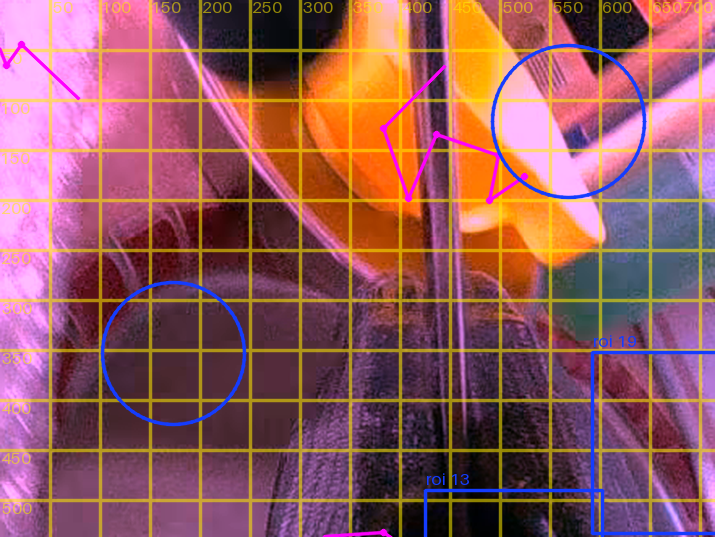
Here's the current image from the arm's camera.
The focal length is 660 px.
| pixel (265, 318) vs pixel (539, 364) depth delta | 5.4 inches. |
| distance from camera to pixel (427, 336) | 2.9 inches. |
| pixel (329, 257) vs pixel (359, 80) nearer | Pixel (329, 257). |
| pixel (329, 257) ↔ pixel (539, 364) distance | 3.5 inches. |
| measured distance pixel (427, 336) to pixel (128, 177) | 4.3 inches. |
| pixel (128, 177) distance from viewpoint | 6.2 inches. |
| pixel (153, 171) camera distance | 6.5 inches. |
